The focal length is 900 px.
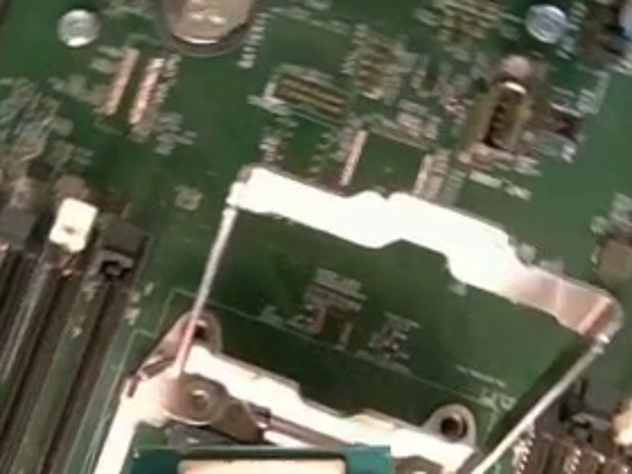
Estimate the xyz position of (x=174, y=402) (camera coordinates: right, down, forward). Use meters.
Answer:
(-0.028, 0.033, 0.179)

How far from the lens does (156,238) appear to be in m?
0.186

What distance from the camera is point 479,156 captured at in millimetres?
194

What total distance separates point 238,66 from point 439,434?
87 millimetres

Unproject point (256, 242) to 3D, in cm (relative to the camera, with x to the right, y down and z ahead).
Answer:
(-1.3, 0.1, 18.8)

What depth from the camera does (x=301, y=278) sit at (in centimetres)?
18.9

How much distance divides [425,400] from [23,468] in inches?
3.29

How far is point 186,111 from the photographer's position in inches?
7.42

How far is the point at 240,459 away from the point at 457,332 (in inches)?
2.37

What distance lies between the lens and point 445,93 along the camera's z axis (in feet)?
0.638

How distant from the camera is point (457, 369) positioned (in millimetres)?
191

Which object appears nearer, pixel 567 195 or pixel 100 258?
pixel 100 258

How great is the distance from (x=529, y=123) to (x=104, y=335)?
0.098 meters

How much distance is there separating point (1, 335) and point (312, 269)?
66mm

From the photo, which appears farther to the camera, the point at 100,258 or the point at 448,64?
the point at 448,64

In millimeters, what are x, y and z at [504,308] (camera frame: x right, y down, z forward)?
(39, 15, 193)

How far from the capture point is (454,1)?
0.196 m

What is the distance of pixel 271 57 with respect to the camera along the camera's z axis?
19.1 cm

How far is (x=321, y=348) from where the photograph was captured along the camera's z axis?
0.188 meters

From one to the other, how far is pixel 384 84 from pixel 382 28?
1.2cm
